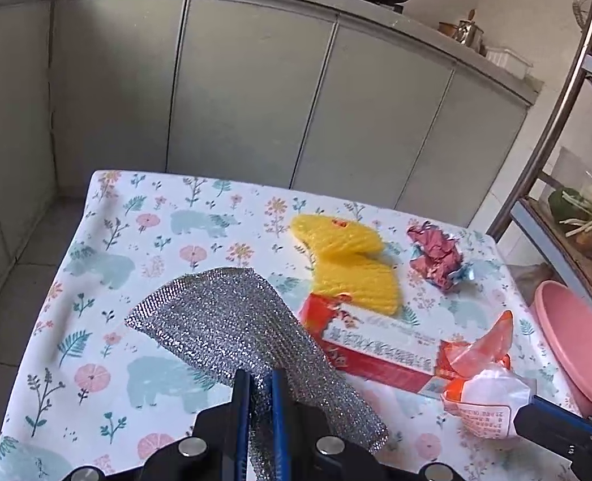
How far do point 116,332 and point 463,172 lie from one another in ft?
4.169

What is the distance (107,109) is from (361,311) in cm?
94.8

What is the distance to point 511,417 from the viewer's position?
5.82 inches

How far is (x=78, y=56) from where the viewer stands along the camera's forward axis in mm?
733

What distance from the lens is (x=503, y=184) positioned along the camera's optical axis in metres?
1.176

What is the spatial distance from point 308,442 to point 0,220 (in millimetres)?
913

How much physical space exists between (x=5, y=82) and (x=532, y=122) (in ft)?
5.219

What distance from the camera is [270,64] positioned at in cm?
87.8

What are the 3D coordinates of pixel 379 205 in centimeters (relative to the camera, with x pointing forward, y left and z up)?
(123.9, -30.2, 13.2)

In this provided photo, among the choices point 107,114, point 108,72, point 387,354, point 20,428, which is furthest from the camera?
point 107,114

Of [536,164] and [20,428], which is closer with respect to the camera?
[20,428]

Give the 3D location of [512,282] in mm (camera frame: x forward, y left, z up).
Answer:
(395, -287, -44)

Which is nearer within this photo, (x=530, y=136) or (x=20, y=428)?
(x=20, y=428)

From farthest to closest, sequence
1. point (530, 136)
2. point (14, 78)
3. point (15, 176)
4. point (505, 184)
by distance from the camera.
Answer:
1. point (505, 184)
2. point (530, 136)
3. point (15, 176)
4. point (14, 78)

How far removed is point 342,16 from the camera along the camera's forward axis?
2.656ft

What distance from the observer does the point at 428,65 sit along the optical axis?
0.920 m

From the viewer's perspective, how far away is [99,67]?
2.537 feet

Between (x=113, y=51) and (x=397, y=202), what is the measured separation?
1046mm

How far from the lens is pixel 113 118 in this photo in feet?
2.884

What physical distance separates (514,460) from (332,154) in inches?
38.98

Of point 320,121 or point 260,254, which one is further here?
point 320,121

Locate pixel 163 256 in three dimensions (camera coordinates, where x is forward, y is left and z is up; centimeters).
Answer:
(27.4, 10.9, -1.1)

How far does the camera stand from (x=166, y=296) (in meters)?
0.151
